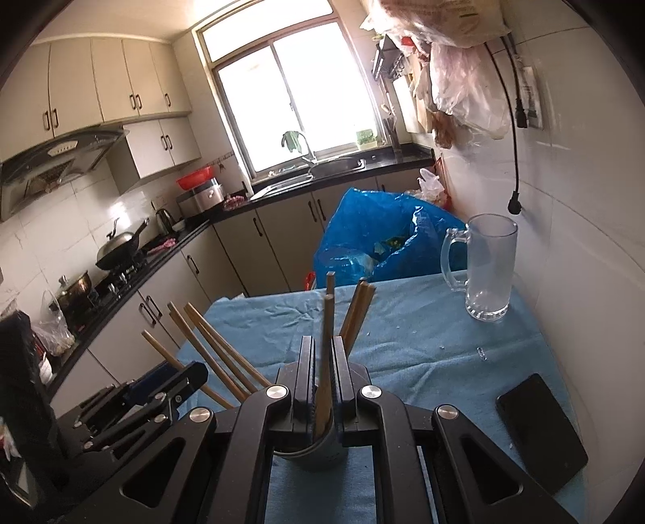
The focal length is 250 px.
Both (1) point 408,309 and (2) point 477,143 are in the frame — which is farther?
(2) point 477,143

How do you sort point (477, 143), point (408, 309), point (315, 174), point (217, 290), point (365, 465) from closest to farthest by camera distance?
point (365, 465) → point (408, 309) → point (477, 143) → point (315, 174) → point (217, 290)

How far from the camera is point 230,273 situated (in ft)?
5.572

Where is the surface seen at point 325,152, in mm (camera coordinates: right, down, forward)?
(56, -999, 1769)

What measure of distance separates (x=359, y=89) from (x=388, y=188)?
0.945 m

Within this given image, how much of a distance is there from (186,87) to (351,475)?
2525 millimetres

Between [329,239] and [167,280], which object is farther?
[167,280]

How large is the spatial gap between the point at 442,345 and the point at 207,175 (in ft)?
6.488

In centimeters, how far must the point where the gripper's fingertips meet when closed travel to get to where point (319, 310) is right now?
35.3

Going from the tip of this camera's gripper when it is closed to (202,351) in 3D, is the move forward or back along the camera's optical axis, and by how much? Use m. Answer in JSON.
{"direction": "forward", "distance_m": 0.063}

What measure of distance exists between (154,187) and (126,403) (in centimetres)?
208.2

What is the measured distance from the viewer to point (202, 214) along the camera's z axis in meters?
1.553

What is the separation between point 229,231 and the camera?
5.142 ft

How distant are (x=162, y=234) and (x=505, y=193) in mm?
2031

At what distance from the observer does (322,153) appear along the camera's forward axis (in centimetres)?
178.0

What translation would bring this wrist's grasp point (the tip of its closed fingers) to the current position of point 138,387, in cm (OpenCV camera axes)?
(-13.6, 4.5, 0.7)

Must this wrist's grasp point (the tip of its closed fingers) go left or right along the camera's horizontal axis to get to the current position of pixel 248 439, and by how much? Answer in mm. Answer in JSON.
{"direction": "left", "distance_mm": 19}

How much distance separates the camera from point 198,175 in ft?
5.468

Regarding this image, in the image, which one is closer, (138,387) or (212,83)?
(138,387)

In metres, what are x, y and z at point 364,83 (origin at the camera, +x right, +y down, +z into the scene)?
(0.344, -1.445, 1.380)

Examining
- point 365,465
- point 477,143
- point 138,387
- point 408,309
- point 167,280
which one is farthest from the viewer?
point 167,280

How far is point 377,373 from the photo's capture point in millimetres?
325

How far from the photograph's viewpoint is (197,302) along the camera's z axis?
1.333 meters

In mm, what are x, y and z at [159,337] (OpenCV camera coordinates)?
(-787, 288, 1020)

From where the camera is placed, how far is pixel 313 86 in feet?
4.821

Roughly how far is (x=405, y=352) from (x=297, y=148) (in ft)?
5.202

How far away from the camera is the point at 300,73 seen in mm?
1414
